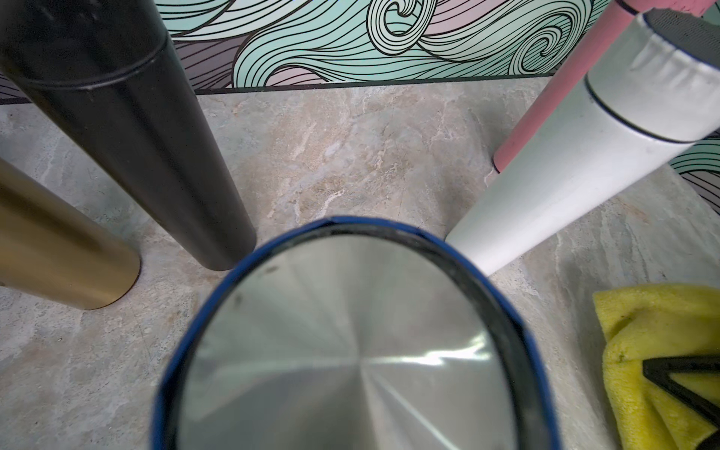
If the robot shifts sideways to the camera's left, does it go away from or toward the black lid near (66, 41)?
toward
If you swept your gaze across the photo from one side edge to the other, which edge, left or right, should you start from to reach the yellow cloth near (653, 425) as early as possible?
right
